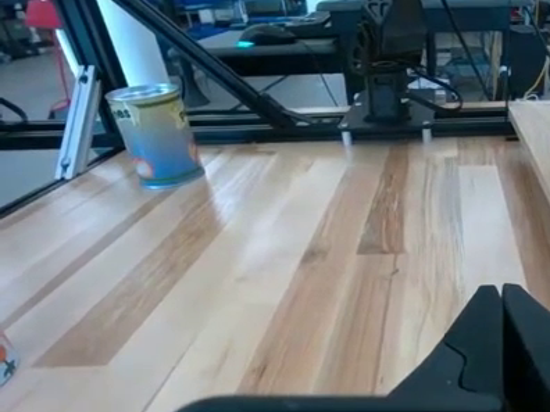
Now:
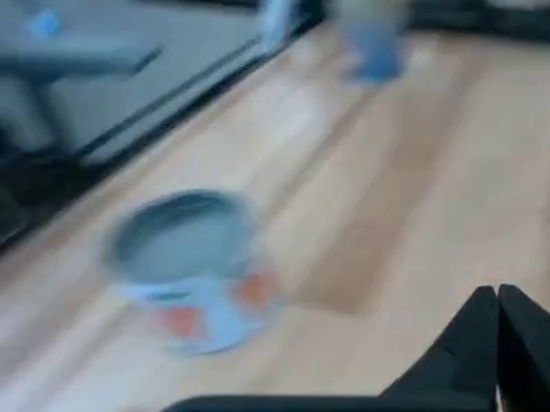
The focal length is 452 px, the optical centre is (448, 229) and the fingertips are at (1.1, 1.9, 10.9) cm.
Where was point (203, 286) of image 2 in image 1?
out of view
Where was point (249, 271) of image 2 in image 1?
out of view
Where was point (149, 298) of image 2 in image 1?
out of view
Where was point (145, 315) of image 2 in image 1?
out of view
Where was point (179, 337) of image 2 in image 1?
out of view
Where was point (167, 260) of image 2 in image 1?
out of view
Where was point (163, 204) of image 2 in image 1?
out of view
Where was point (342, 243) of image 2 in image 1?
[94, 314]
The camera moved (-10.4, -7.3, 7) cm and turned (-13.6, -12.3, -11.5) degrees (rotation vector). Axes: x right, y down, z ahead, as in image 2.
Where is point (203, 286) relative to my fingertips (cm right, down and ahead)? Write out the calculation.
In image 1: out of view, so can't triangulate
Depth ≈ 20.9 cm
Right of the camera = (x − centre x) × depth ÷ focal length = (203 − 448) × 20.9 ÷ 452 = -11.3 cm
Down from the camera = (y − centre y) × depth ÷ focal length = (286 − 229) × 20.9 ÷ 452 = 2.6 cm
Offset = (right, down, depth) − fingertips = (-11.3, 2.6, 20.9) − (1.1, 1.9, 10.9) = (-12.4, 0.7, 10.0) cm
Between the fingers? no
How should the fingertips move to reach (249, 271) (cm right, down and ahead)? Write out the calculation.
In image 1: out of view, so can't triangulate
Depth ≈ 22.9 cm
Right of the camera = (x − centre x) × depth ÷ focal length = (249 − 448) × 22.9 ÷ 452 = -10.1 cm
Down from the camera = (y − centre y) × depth ÷ focal length = (271 − 229) × 22.9 ÷ 452 = 2.1 cm
Offset = (right, down, depth) − fingertips = (-10.1, 2.1, 22.9) − (1.1, 1.9, 10.9) = (-11.2, 0.2, 12.0) cm
Between the fingers? no
